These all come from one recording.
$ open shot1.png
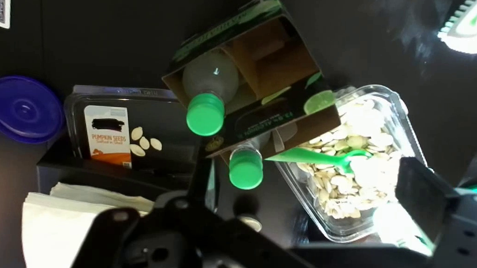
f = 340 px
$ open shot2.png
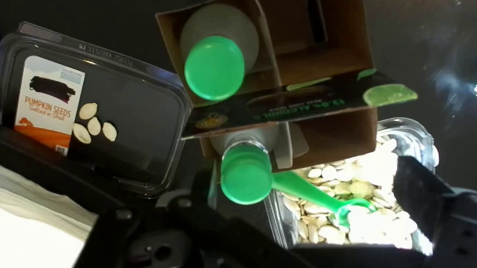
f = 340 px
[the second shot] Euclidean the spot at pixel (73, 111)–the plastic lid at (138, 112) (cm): 6.0
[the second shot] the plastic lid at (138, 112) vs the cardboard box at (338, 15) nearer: cardboard box
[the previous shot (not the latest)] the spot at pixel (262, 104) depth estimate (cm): 26.9
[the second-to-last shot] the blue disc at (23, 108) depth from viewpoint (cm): 40.8
